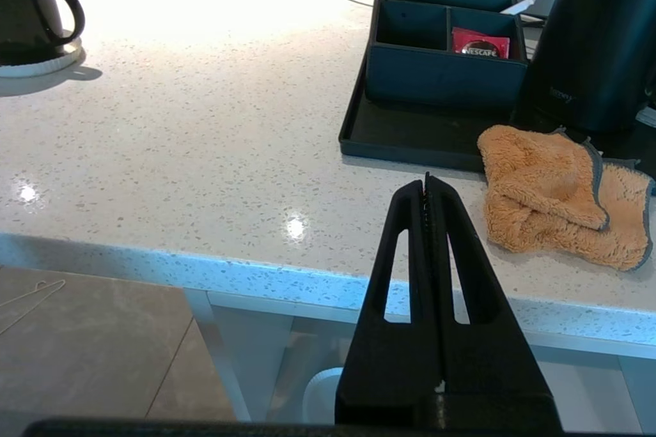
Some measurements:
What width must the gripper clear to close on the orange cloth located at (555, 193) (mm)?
116mm.
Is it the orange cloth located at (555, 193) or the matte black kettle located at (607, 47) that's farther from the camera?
The matte black kettle.
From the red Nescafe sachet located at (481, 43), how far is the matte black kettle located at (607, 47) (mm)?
127mm.
